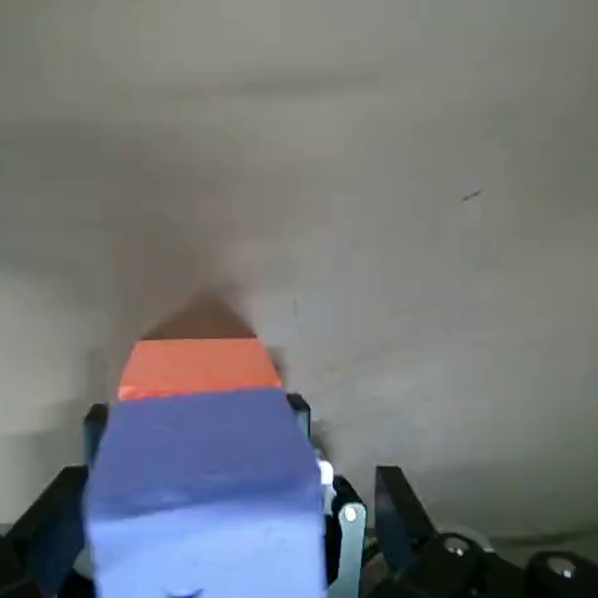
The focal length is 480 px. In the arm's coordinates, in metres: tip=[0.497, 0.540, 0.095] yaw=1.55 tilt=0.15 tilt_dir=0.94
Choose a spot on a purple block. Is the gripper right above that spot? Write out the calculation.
Purple block: pixel (201, 485)
Where the gripper would land: (236, 470)
Error right in the image ≈ -0.010 m
Error up in the image ≈ 0.020 m, after correcting for the viewing angle (in raw pixels, the point is below the landing spot)
Image right, in the arm's axes = (cos(yaw), sin(yaw)) = (cos(1.55), sin(1.55)) = (0.021, 1.000)
Image up, in the arm's axes = (-sin(yaw), cos(yaw)) = (-1.000, 0.021)
Move = error right × image right + error up × image up = -0.010 × (0.021, 1.000) + 0.020 × (-1.000, 0.021) = (-0.020, -0.010) m
New position = tip + move = (0.497, 0.540) + (-0.020, -0.010) = (0.477, 0.530) m
Distance to move = √((-0.020)² + (-0.010)²) = 0.022 m
Lined up (within 0.02 m)? 0.022 ≥ 0.02, so no
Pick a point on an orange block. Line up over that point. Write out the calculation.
Orange block: pixel (198, 369)
Where the gripper would land: (236, 470)
Error right in the image ≈ -0.011 m
Error up in the image ≈ 0.022 m
Image right, in the arm's axes = (cos(yaw), sin(yaw)) = (cos(1.55), sin(1.55)) = (0.021, 1.000)
Image up, in the arm's axes = (-sin(yaw), cos(yaw)) = (-1.000, 0.021)
Move = error right × image right + error up × image up = -0.011 × (0.021, 1.000) + 0.022 × (-1.000, 0.021) = (-0.022, -0.011) m
New position = tip + move = (0.497, 0.540) + (-0.022, -0.011) = (0.475, 0.529) m
Distance to move = √((-0.022)² + (-0.011)²) = 0.025 m
Lined up to begin with (within 0.02 m)? 0.025 ≥ 0.02, so no
